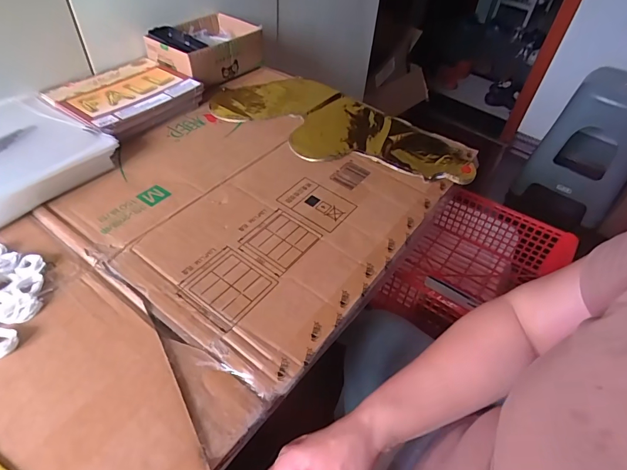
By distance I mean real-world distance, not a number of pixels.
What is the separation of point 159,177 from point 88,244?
138 mm

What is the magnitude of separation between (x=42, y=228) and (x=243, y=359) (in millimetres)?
303

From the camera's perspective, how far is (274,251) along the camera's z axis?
18.51 inches

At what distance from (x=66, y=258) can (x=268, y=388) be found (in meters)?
0.275

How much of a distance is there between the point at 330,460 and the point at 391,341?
373 mm

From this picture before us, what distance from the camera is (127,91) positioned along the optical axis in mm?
658

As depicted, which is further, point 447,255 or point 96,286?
point 447,255

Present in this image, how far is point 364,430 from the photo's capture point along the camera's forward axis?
34.3 cm

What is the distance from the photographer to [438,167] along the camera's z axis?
0.617 m

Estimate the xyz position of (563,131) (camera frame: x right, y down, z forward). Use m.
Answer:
(1.204, -0.498, 1.896)

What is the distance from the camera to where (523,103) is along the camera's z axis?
2468 mm

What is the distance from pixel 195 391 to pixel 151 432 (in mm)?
46

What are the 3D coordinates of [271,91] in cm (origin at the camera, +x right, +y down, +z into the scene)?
(-8.0, -27.5, 75.5)

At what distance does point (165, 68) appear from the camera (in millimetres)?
714

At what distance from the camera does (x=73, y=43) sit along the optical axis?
2.183 ft

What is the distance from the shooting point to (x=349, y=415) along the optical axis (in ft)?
1.163

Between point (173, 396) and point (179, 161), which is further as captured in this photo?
point (179, 161)

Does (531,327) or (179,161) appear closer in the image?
(531,327)

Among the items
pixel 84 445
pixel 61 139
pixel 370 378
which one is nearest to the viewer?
pixel 84 445

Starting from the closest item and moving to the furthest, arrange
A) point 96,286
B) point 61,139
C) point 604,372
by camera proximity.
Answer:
point 604,372, point 96,286, point 61,139

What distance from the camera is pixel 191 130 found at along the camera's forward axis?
646mm

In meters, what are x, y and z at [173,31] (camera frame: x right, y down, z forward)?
(-0.263, -0.382, 0.741)

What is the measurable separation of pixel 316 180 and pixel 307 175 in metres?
0.016
